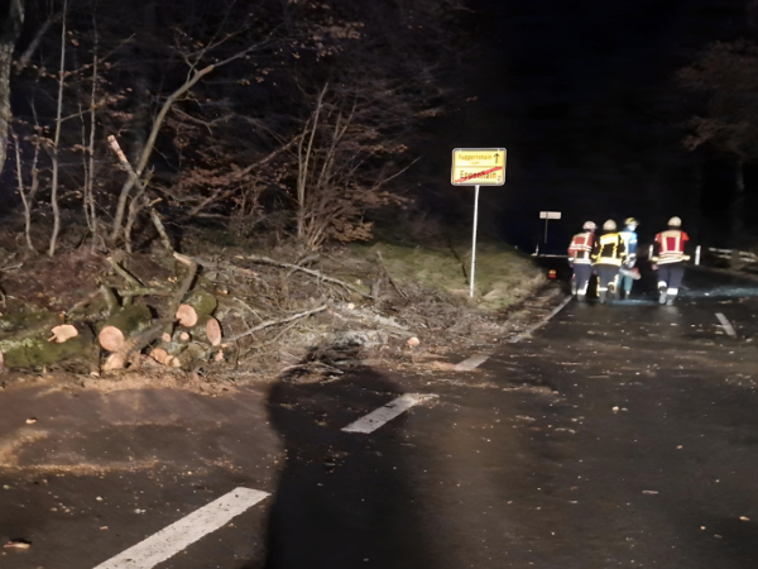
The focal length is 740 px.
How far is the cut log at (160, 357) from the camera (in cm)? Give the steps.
Opposite edges: (151, 350), (171, 361)
Real span ≈ 25.9 cm
Span in pixels = √((171 - 151)² + (361 - 350)²) = 23 px
Depth = focal length × real span / span in pixels = 740 × 25.9 / 23 = 833.3 cm
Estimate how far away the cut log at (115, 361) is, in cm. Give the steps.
Opposite edges: (104, 362), (125, 362)
Real span ≈ 23.2 cm
Span in pixels = 125 - 104 = 21 px
Depth = focal length × real span / span in pixels = 740 × 23.2 / 21 = 817.5 cm
